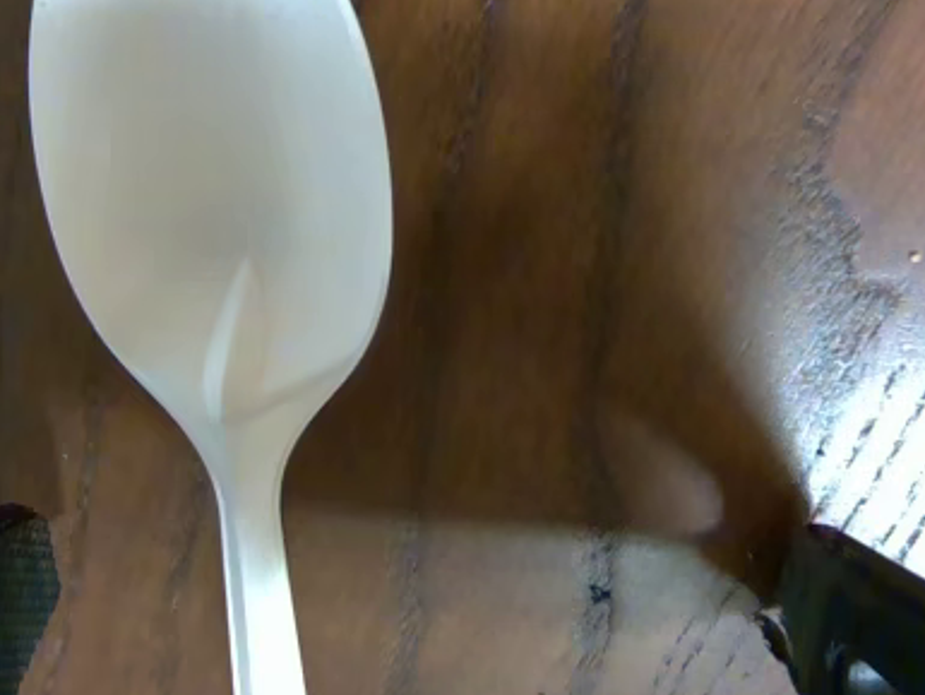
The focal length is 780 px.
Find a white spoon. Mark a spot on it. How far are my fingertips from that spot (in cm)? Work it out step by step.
Where the fingertips would meet: pixel (409, 581), depth ≈ 9.5 cm
White spoon: pixel (203, 80), depth ≈ 8.3 cm
Forward = object depth - fingertip depth = 8.3 - 9.5 = -1.2 cm
Right of the fingertips ≈ -2.2 cm
Down from the fingertips ≈ -5.8 cm
Distance = √(forward² + right² + down²) = √((-1.2)² + (-2.2)² + (-5.8)²) = 6.3 cm
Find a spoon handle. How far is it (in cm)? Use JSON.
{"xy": [260, 609], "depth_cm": 10.4}
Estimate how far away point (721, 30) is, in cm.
8.0
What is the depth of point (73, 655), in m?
0.112
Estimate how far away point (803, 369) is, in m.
0.089
